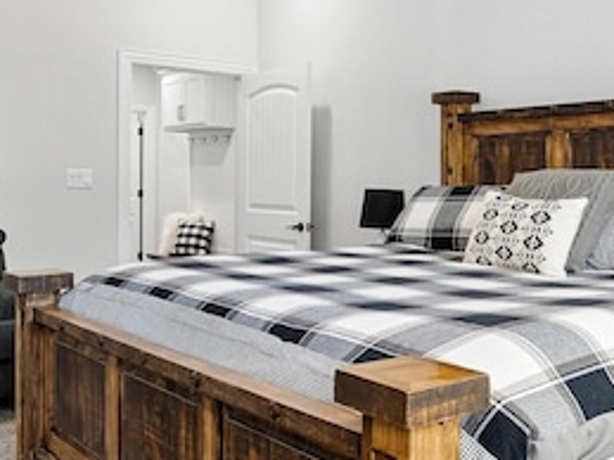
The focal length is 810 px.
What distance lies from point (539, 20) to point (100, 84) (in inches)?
111

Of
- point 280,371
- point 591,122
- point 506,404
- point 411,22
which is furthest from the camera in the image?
point 411,22

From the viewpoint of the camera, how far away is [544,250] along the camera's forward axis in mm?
2736

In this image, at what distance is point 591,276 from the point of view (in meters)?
2.70

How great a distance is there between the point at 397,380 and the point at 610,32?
281 centimetres

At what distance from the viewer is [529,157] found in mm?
3735

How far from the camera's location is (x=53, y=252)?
16.8ft

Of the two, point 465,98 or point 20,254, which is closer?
point 465,98

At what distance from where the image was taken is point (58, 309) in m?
2.68

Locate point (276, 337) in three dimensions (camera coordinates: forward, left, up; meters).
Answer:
(1.87, 0.07, -0.24)

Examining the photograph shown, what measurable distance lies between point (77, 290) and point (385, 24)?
278 cm

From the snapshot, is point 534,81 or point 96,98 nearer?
point 534,81

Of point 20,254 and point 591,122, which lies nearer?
point 591,122

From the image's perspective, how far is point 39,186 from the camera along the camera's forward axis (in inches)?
198

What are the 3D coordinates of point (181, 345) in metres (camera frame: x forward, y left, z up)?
(2.11, 0.31, -0.29)

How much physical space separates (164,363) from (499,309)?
81cm

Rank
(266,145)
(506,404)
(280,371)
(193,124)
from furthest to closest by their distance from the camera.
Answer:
(193,124) > (266,145) > (280,371) > (506,404)

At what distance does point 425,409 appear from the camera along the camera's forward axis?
1.19 meters

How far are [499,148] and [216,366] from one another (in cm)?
241

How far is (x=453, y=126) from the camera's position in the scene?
13.4ft

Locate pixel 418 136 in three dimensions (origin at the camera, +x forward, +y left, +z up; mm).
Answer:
(4564, -641, 538)

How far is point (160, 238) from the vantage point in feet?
28.9

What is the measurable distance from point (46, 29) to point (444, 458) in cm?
445
